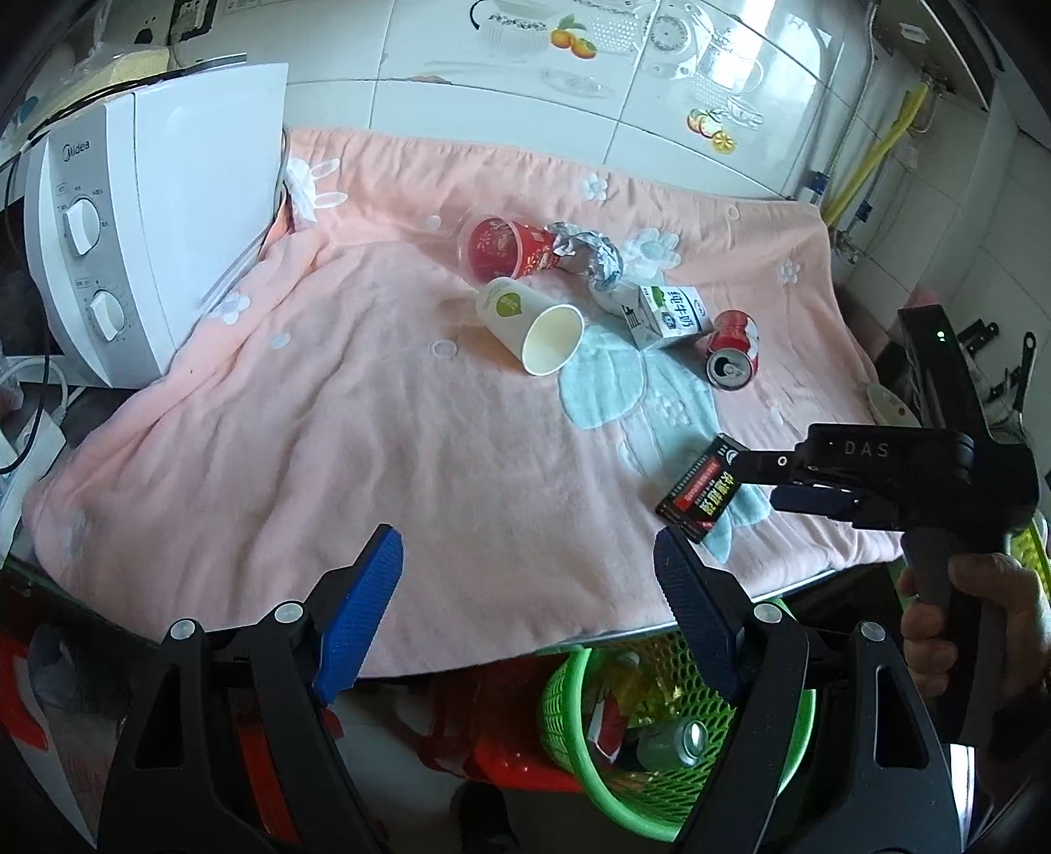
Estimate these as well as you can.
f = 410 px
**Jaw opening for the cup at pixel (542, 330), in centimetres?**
A grasp on the cup at pixel (542, 330) requires a jaw opening of about 5.5 centimetres.

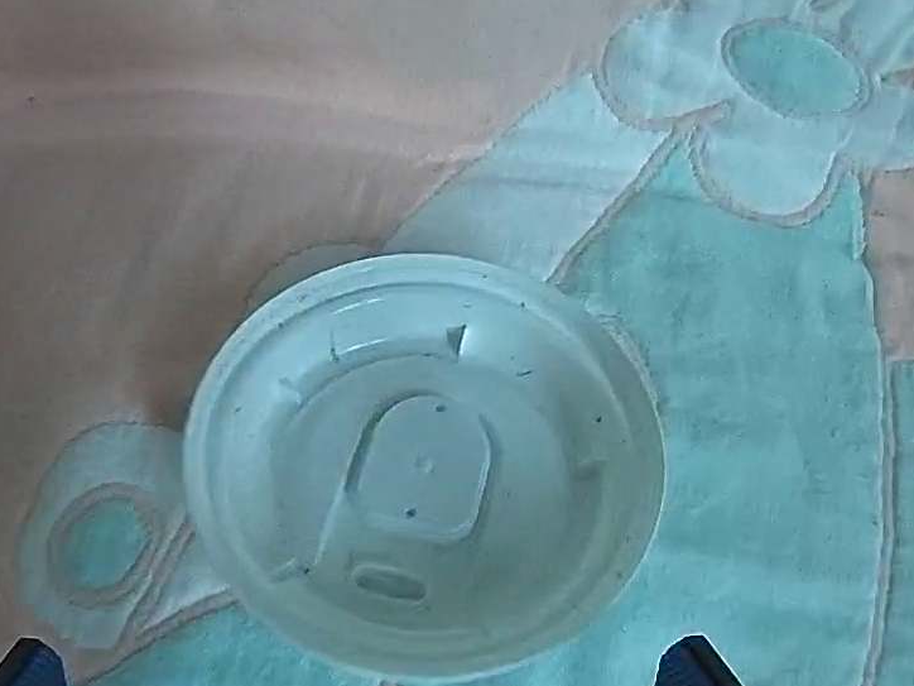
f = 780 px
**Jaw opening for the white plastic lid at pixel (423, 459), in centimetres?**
A grasp on the white plastic lid at pixel (423, 459) requires a jaw opening of about 9.8 centimetres.

